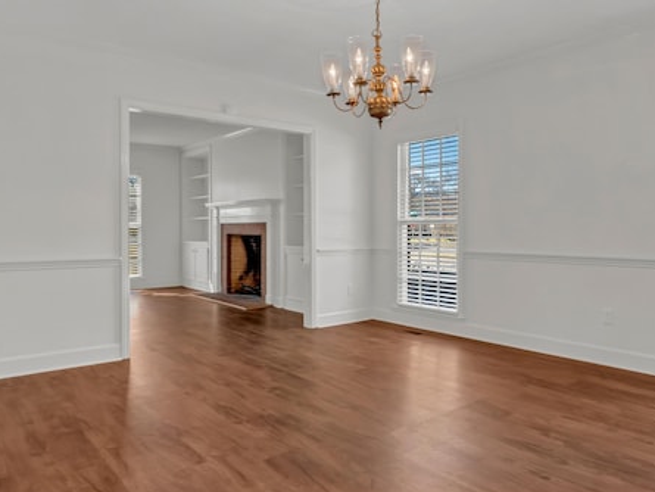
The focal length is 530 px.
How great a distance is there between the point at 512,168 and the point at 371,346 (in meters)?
2.14

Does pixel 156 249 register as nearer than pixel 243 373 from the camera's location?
No

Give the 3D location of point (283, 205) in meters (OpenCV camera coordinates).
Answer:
(-0.62, -0.57, 7.54)

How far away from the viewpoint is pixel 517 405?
3.35 m

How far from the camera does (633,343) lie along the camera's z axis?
4.17 m

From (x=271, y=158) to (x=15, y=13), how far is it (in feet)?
13.6

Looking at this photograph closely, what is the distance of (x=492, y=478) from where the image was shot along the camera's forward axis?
2.37 meters

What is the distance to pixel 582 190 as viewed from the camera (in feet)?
14.8

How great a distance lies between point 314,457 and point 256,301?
17.9 ft

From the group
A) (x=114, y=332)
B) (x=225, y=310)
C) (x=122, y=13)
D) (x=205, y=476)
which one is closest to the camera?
(x=205, y=476)

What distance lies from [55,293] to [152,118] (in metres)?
3.99

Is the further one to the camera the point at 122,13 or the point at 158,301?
the point at 158,301

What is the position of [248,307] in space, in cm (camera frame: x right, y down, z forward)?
(-112, 86, 752)

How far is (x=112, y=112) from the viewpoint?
4550 millimetres

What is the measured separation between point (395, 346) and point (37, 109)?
361 centimetres

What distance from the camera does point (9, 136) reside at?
4092 millimetres

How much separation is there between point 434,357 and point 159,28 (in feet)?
11.4

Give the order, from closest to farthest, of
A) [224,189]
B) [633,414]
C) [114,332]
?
[633,414] < [114,332] < [224,189]

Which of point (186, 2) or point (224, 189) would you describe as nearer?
point (186, 2)

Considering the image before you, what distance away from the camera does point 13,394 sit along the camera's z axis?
12.0 ft

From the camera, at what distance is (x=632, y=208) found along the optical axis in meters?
4.17

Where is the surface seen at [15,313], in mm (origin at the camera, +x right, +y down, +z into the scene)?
(-2399, 517, 4138)

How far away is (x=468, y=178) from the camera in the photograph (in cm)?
539
